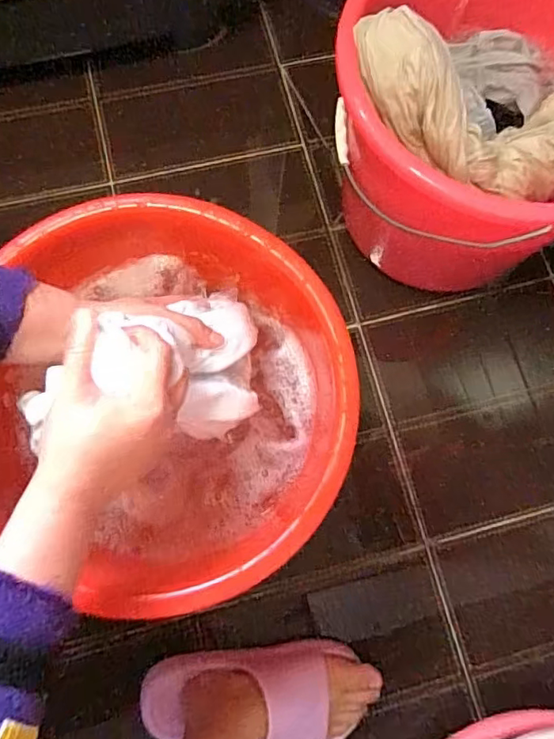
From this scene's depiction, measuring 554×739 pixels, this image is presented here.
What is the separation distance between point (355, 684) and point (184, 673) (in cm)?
19.5

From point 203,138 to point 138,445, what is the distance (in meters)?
0.704

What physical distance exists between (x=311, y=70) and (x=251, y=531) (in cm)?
69.5

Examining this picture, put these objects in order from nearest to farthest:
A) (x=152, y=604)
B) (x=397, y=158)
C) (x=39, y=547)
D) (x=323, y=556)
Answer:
(x=39, y=547) < (x=152, y=604) < (x=397, y=158) < (x=323, y=556)

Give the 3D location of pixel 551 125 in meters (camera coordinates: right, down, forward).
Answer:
(0.307, -0.278, 0.589)

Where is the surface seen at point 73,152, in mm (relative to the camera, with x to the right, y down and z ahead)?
(-348, -378, 902)

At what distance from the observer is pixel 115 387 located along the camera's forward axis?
0.374 m

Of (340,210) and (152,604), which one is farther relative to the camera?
(340,210)

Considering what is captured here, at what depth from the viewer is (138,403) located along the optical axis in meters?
0.368

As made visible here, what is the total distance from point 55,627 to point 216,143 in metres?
0.808

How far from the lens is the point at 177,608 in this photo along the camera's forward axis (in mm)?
432

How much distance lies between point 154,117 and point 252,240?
0.532 meters

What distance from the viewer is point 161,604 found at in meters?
0.433

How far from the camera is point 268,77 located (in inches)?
32.98

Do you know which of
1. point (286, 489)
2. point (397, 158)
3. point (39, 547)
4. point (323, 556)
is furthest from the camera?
point (323, 556)

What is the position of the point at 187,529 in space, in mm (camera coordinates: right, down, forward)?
(-86, 147, 546)

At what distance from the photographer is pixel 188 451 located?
56.6 centimetres

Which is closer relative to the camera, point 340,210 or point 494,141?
point 494,141

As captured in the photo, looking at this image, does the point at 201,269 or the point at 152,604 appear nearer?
the point at 152,604

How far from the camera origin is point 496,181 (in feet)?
1.798

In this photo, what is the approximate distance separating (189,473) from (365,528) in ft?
0.970

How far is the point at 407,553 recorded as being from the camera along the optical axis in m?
0.731

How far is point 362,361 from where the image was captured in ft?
2.534
